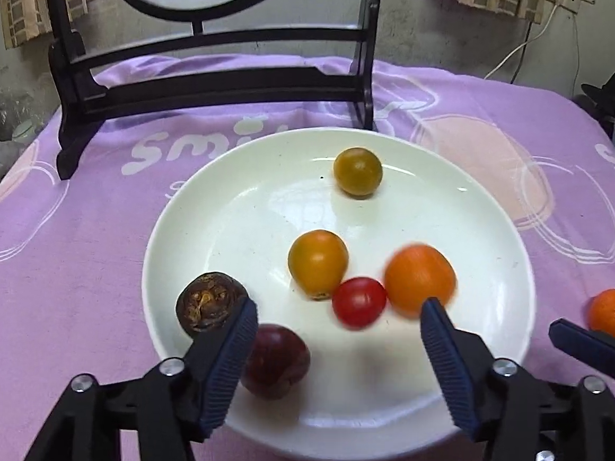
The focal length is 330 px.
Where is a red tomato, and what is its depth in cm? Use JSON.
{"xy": [358, 303], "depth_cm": 17.9}
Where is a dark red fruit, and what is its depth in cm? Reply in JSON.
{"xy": [279, 360], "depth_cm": 14.1}
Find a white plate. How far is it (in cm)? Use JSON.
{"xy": [367, 401], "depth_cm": 16.1}
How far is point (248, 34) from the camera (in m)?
0.269
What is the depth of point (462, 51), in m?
0.884
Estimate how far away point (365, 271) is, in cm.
22.1
